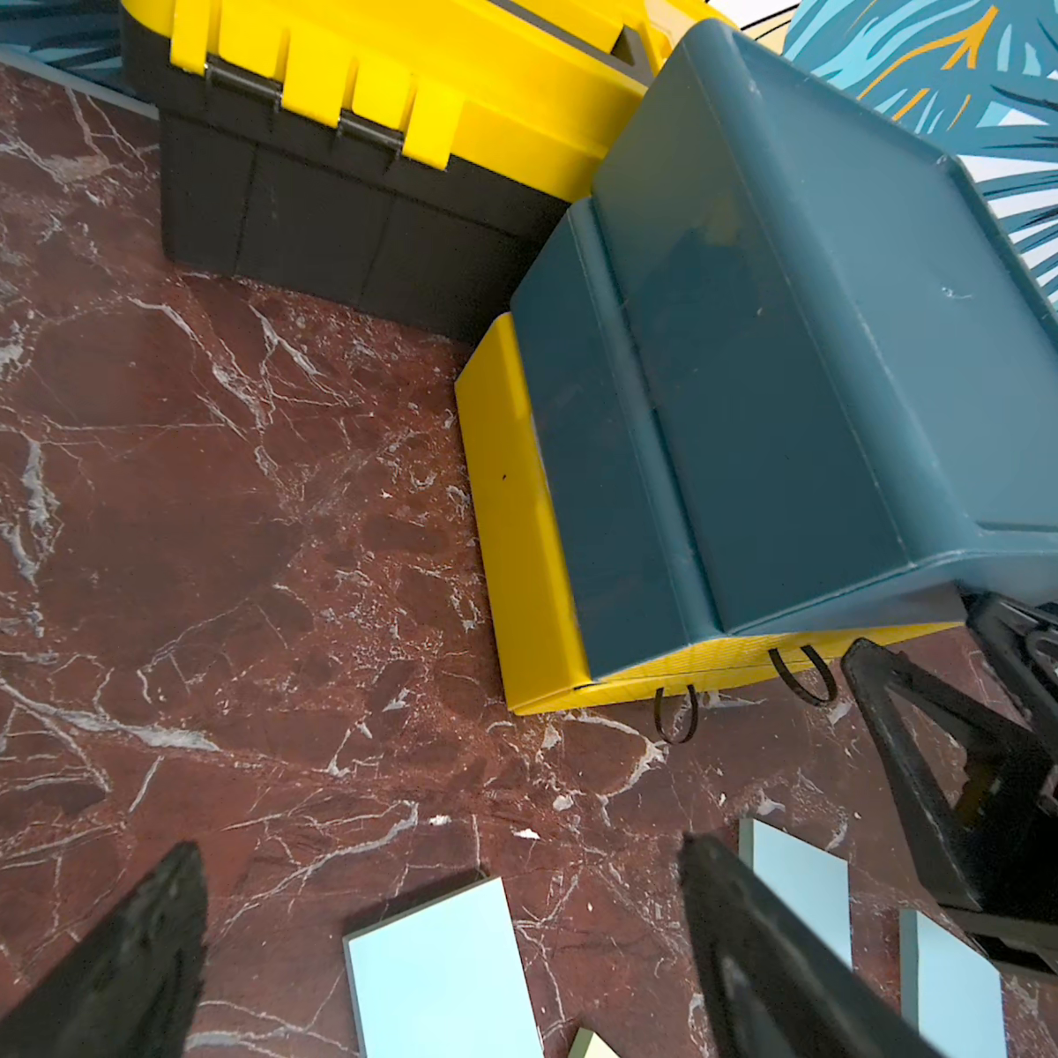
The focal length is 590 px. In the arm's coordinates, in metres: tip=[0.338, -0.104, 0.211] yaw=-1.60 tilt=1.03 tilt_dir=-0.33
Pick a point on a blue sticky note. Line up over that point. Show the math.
Blue sticky note: at (437, 964)
Where the gripper would land: (238, 866)
Error right in the picture ≈ 0.089 m
Error up in the picture ≈ -0.035 m
Picture right, in the arm's axes = (cos(yaw), sin(yaw)) = (cos(-1.60), sin(-1.60)) = (-0.029, -1.000)
Picture up, in the arm's axes = (-sin(yaw), cos(yaw)) = (1.000, -0.029)
Move = error right × picture right + error up × picture up = 0.089 × (-0.029, -1.000) + (-0.035) × (1.000, -0.029) = (-0.038, -0.088) m
Target = tip + move = (0.338, -0.104) + (-0.038, -0.088) = (0.300, -0.192) m
Length of the move = √((-0.038)² + (-0.088)²) = 0.096 m
Lined up before moving (within 0.02 m)? 0.096 ≥ 0.02, so no
